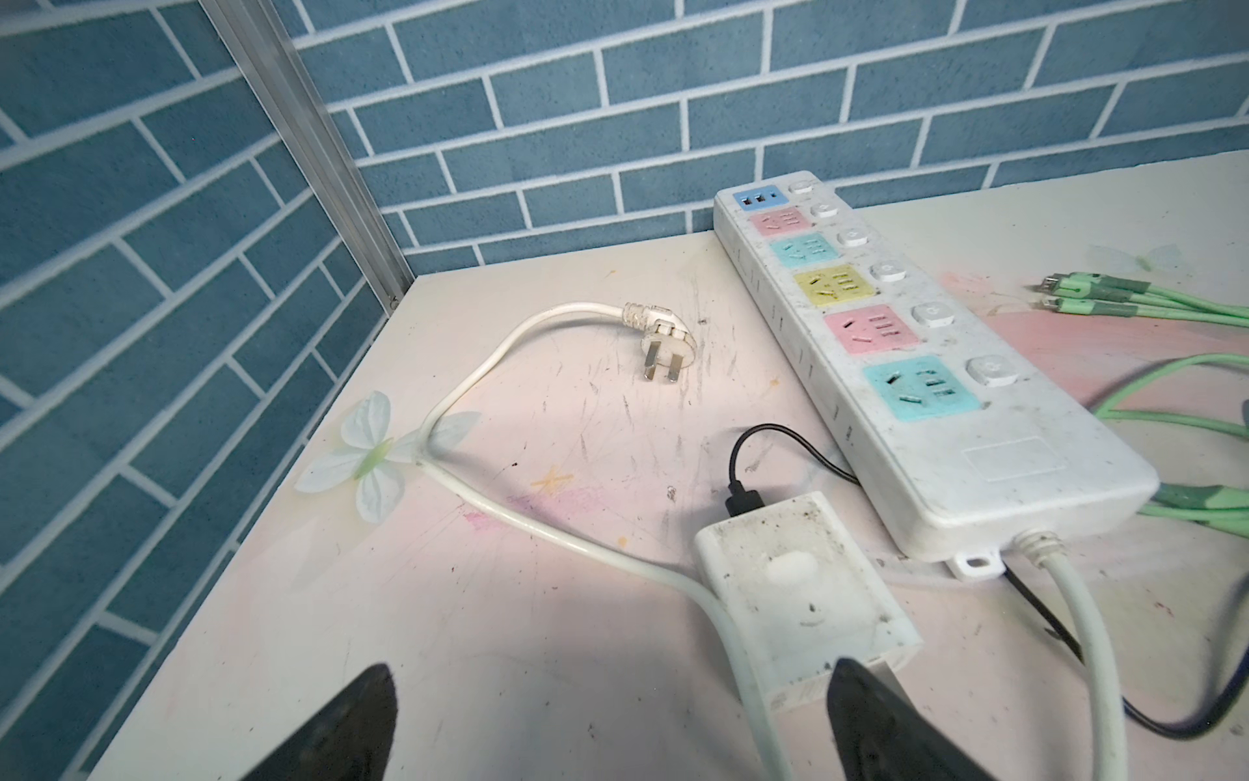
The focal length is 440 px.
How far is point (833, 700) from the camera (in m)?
0.089
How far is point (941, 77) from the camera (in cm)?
32.9
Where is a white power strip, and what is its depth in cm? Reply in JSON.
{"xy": [982, 459], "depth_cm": 16.9}
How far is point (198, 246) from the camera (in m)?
0.299
